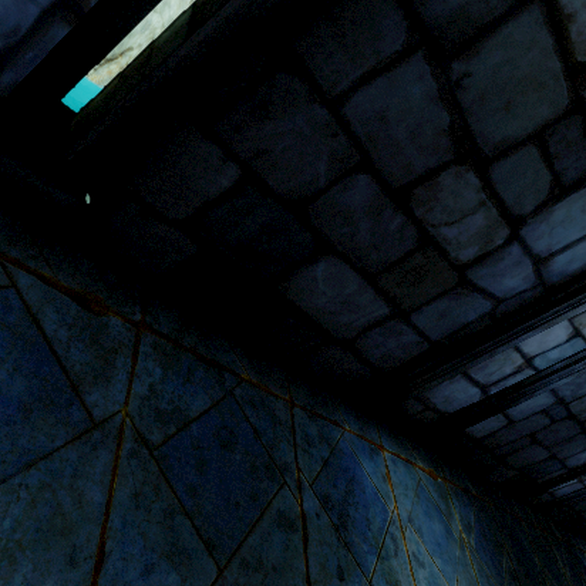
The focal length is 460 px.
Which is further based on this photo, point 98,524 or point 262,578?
point 262,578

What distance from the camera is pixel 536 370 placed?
3601mm

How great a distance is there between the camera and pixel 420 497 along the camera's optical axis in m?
3.59

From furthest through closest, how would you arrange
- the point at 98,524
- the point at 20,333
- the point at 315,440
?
the point at 315,440 > the point at 20,333 > the point at 98,524

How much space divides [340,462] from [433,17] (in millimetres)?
2502

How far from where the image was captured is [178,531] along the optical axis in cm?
183

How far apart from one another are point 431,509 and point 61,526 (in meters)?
2.95

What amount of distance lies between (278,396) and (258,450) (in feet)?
1.41

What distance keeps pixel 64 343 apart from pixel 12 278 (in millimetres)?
303

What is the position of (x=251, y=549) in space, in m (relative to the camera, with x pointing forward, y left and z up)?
(2.04, 0.16, -1.08)

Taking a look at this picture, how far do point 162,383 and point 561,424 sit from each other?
13.6ft

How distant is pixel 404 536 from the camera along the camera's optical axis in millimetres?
3088

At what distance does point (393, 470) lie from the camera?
136 inches

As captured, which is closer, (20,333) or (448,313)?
(20,333)

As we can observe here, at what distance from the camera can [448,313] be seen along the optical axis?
2929 millimetres

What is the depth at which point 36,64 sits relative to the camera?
5.48ft

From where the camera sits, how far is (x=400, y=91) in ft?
5.94

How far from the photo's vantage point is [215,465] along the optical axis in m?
2.13

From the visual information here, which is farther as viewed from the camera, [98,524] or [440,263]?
[440,263]

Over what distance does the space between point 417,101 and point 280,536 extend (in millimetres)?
2063

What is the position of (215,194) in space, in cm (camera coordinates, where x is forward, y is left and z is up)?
(212, 34, 46)

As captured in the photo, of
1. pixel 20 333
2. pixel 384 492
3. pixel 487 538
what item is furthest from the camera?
pixel 487 538

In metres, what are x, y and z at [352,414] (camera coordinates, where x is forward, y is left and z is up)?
(3.39, -0.46, -0.89)
